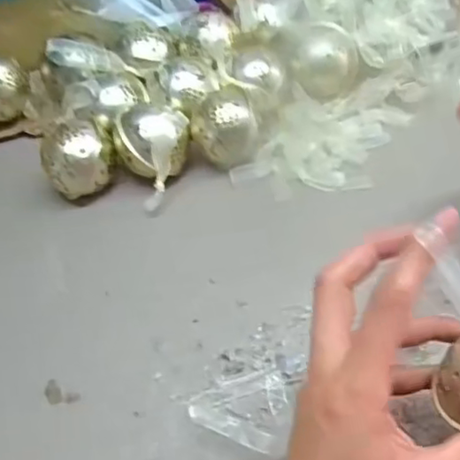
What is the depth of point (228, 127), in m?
0.453
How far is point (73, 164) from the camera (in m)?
0.447
